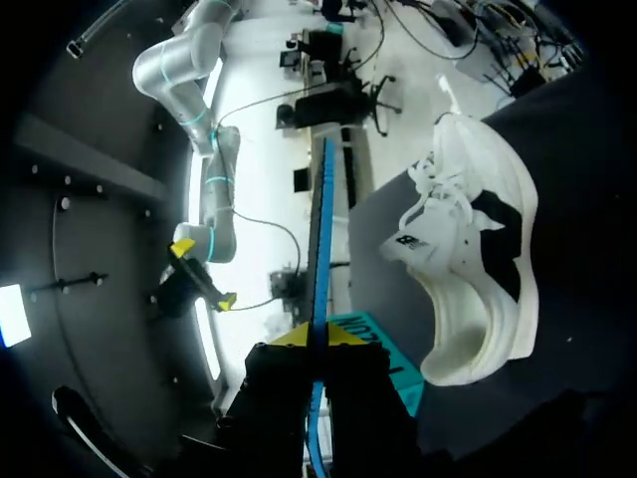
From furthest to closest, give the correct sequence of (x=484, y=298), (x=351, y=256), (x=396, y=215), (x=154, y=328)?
1. (x=154, y=328)
2. (x=351, y=256)
3. (x=396, y=215)
4. (x=484, y=298)

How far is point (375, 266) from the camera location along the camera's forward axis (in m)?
0.599

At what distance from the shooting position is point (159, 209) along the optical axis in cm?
258.4

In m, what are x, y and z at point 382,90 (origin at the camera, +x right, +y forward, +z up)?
(0.683, 1.742, 1.656)

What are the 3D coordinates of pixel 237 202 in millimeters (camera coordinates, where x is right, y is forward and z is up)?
(-1261, 3036, 641)

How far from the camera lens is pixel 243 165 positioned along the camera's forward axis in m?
3.021

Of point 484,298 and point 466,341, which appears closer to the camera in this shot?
point 484,298

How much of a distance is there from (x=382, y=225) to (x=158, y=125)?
12.647 ft

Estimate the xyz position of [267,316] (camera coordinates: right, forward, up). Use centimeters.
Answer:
(-81.2, 309.4, -112.5)

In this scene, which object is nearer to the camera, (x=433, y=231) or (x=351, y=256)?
(x=433, y=231)

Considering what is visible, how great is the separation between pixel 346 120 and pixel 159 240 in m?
3.101

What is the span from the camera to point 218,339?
3.086 metres

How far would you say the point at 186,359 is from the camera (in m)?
2.637

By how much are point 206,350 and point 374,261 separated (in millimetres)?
3103

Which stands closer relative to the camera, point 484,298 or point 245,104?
point 484,298

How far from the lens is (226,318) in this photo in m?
3.080

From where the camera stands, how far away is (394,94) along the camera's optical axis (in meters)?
1.552

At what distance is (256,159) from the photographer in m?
3.034

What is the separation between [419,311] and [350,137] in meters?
3.377

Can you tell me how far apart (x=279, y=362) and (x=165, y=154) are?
12.696 feet

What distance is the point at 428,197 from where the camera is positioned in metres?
0.199

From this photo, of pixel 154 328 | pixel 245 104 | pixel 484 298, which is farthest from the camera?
pixel 245 104

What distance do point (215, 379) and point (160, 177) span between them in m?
3.384
